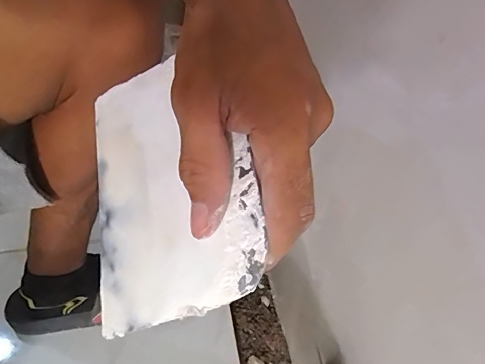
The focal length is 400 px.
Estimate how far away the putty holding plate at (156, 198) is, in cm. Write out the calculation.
Edges: (172, 55), (180, 318)
Physical span ≈ 13.5 cm
Span in pixels = sqrt((180 - 172)^2 + (318 - 55)^2) = 263 px
Distance = focal length * physical span / span in pixels = 400 * 13.5 / 263 = 20.5 cm
